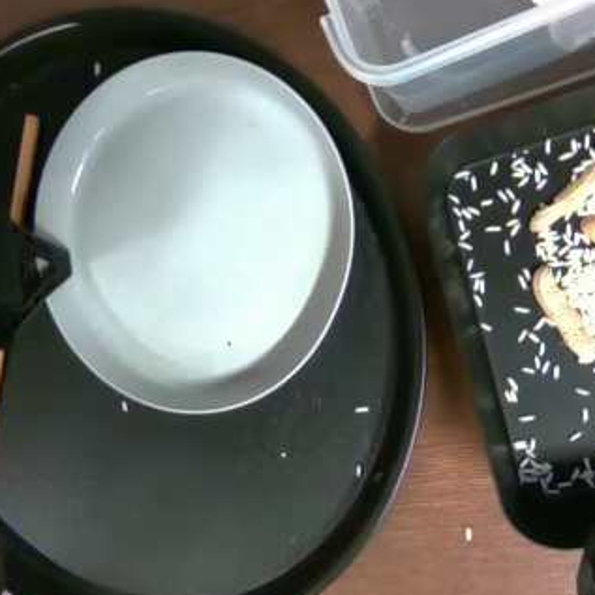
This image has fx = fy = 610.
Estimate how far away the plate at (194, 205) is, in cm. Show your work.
Real span ≈ 19.3 cm
Opposite edges: (195, 53), (195, 411)
Span in the image = 411 − 53 = 358 px
Distance from the camera = focal length × real span ÷ span in the image = 610 × 19.3 ÷ 358 = 32.9 cm
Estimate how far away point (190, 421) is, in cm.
35.3
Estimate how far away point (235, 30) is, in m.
0.300
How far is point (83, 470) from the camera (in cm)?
38.0
